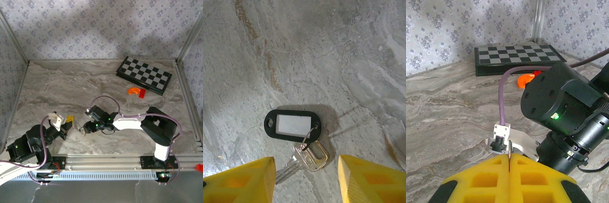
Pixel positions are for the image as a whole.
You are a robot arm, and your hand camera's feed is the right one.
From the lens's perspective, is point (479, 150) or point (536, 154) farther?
point (479, 150)

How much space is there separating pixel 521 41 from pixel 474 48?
0.329 metres

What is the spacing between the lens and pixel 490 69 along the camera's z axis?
619 millimetres

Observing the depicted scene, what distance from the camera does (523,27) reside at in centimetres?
89.9

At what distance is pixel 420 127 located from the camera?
0.421 m

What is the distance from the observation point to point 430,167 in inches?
13.36

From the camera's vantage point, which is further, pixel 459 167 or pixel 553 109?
pixel 459 167

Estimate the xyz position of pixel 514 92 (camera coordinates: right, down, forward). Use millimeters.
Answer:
(22, -29, 550)

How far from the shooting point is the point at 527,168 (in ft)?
0.239

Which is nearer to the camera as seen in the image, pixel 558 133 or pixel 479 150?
pixel 558 133

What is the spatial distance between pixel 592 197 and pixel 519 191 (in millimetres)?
326

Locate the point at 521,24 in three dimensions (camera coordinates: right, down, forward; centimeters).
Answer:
(7.3, -41.0, 87.9)

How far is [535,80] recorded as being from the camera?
0.197 metres

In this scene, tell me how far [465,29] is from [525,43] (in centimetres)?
37.8

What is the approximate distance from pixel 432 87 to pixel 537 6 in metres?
0.688

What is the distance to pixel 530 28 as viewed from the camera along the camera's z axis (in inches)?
36.92

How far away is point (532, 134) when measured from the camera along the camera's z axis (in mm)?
416
